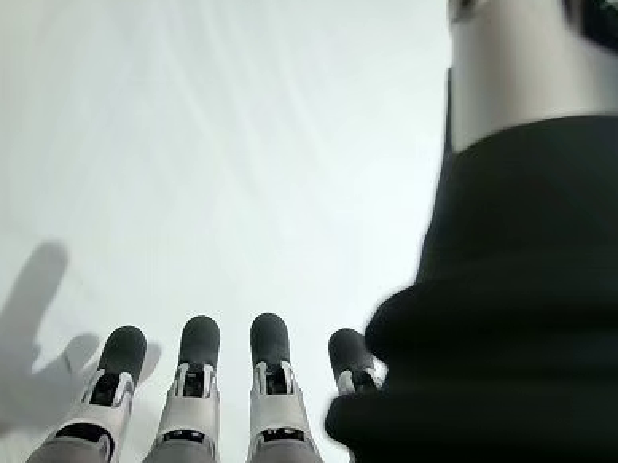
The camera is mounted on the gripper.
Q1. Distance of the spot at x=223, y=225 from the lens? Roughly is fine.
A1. ~31 centimeters

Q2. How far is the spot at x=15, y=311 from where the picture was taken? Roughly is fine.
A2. ~22 centimeters

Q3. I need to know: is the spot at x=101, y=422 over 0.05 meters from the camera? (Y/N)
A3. Y

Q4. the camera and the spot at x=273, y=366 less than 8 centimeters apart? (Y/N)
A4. N

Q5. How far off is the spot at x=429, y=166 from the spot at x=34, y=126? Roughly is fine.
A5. ~39 centimeters

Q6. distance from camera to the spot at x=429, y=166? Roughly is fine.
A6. ~53 centimeters

